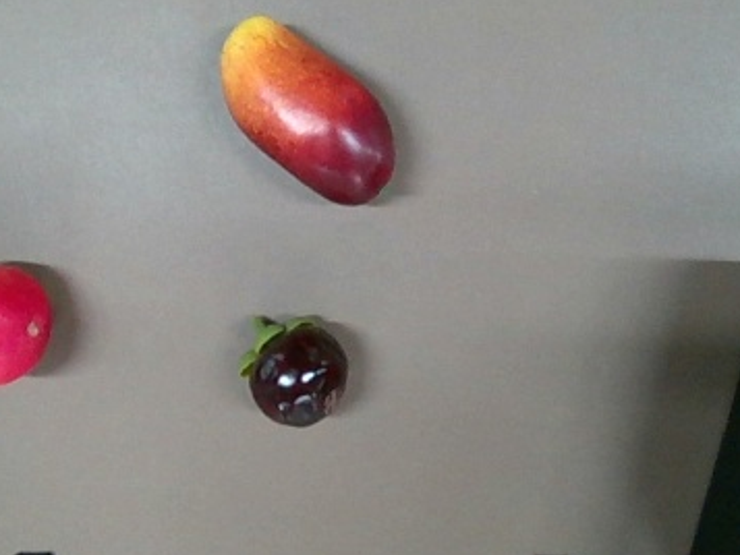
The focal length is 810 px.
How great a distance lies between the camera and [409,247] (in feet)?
1.632

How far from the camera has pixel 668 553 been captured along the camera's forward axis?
1.697 feet

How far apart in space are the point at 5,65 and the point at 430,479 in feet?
1.239

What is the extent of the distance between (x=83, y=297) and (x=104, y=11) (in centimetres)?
18.0

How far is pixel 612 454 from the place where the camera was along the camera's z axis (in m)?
0.509

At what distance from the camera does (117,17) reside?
0.489 meters

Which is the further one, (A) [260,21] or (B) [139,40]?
(B) [139,40]

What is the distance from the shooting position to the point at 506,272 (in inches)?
19.51

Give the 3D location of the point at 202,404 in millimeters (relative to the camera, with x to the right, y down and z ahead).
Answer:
(-111, 84, 524)

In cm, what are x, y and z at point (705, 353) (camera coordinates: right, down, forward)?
(20.5, 4.6, 49.5)

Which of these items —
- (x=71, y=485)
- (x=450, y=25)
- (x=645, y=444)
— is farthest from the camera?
(x=71, y=485)

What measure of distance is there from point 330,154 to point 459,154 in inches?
3.56

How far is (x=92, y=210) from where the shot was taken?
50.9 centimetres

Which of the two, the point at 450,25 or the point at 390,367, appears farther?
the point at 390,367

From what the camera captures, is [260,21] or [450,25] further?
[450,25]

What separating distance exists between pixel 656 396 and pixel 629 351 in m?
0.034

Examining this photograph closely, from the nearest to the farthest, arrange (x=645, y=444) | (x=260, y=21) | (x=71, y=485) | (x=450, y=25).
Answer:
(x=260, y=21) → (x=450, y=25) → (x=645, y=444) → (x=71, y=485)

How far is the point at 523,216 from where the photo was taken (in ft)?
1.606

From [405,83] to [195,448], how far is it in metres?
0.271

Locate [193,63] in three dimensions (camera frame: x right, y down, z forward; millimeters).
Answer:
(-108, -131, 490)

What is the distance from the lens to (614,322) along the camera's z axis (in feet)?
1.626

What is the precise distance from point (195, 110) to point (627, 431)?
1.099 feet

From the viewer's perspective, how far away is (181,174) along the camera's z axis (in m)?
0.501
